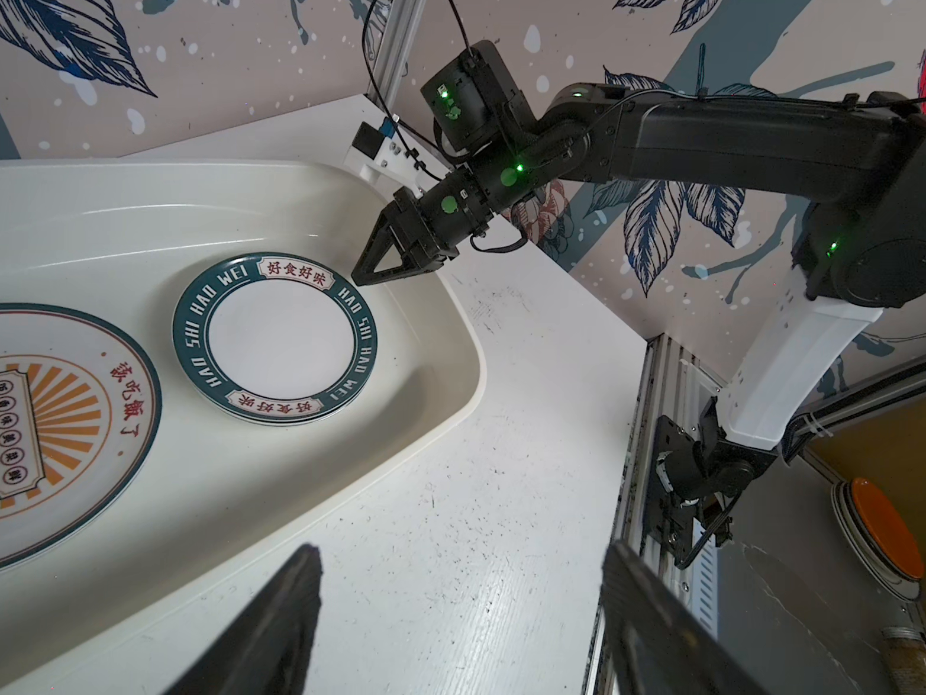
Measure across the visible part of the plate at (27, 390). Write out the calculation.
True size ≈ 17.3 cm
Edges: (27, 303), (27, 556)
Size in the image = 556 − 303 = 253 px
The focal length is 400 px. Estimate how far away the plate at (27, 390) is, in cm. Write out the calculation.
Depth = focal length × true size ÷ size in the image = 400 × 17.3 ÷ 253 = 27.4 cm
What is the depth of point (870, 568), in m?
0.66
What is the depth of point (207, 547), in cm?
30.2
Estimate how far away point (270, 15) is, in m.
0.52
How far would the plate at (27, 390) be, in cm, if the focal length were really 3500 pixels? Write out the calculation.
Depth = focal length × true size ÷ size in the image = 3500 × 17.3 ÷ 253 = 239.3 cm
